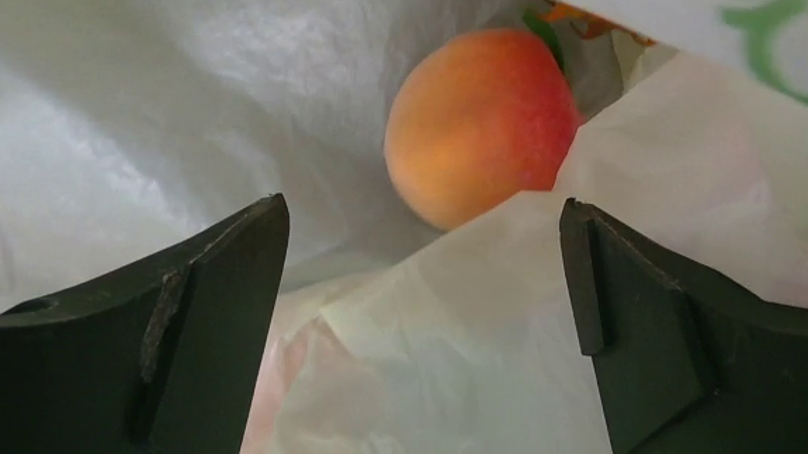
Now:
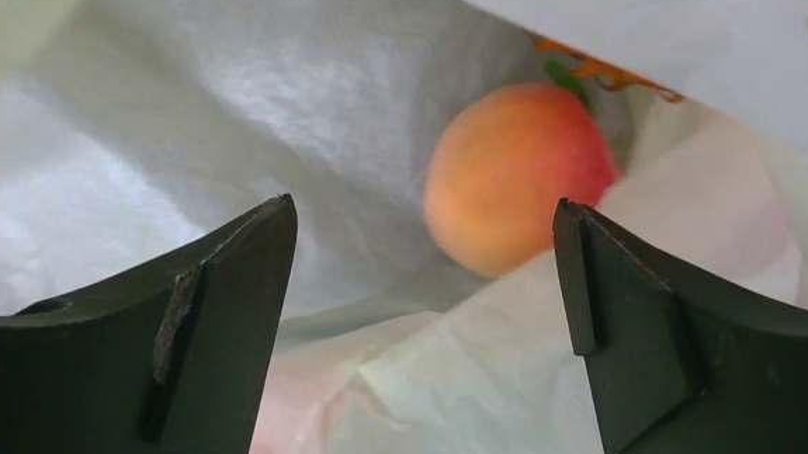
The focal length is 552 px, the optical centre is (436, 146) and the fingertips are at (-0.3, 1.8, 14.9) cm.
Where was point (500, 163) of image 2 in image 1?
[463, 115]
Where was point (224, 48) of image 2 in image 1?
[191, 0]
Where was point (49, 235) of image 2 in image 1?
out of view
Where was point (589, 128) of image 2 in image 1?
[559, 79]
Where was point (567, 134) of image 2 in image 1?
[532, 86]
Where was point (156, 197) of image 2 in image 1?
[107, 150]
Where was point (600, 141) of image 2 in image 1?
[569, 91]
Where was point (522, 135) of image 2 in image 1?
[483, 87]
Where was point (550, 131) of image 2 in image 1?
[514, 83]
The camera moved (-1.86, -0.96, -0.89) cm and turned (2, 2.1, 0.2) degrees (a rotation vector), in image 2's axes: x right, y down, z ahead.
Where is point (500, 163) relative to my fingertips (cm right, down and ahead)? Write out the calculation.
Same point in image 1: (463, 115)
Lens distortion: small
With the camera's turn undone = (463, 115) rotated by (-2, -2.1, -0.2) degrees = (443, 134)
Disparity in x = 443 − 500 = -57 px
Pixels from centre = 443 − 436 = 7 px
Depth = (focal length × move right − pixels from centre × move ahead) ÷ disparity = (552 × (-1.86) − 7 × (-0.89)) ÷ (-57) = (-1026.72 − (-6.23)) ÷ (-57) = -1020.49 ÷ (-57) = 17.9 cm
Right of the camera = (x − centre x) × depth ÷ focal length = (500 − 436) × 17.9 ÷ 552 = 2.1 cm
Down from the camera = (y − centre y) × depth ÷ focal length = (163 − 146) × 17.9 ÷ 552 = 0.6 cm
From the fingertips = (right, down, depth) − fingertips = (2.1, 0.6, 17.9) − (-0.3, 1.8, 14.9) = (2.4, -1.2, 3.0) cm
Would closing now pinch that exact spot? no
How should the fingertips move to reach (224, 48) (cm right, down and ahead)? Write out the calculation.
Same point in image 1: (191, 0)
Lens distortion: small
With the camera's turn undone = (191, 0) rotated by (-2, -2.1, -0.2) degrees = (168, 19)
Disparity in x = 168 − 224 = -56 px
Pixels from centre = 168 − 436 = -268 px
Depth = (focal length × move right − pixels from centre × move ahead) ÷ disparity = (552 × (-1.86) − (-268) × (-0.89)) ÷ (-56) = (-1026.72 − 238.52) ÷ (-56) = -1265.24 ÷ (-56) = 22.6 cm
Right of the camera = (x − centre x) × depth ÷ focal length = (224 − 436) × 22.6 ÷ 552 = -8.7 cm
Down from the camera = (y − centre y) × depth ÷ focal length = (48 − 146) × 22.6 ÷ 552 = -4.0 cm
From the fingertips = (right, down, depth) − fingertips = (-8.7, -4.0, 22.6) − (-0.3, 1.8, 14.9) = (-8.4, -5.8, 7.7) cm
Would closing now pinch that exact spot? no
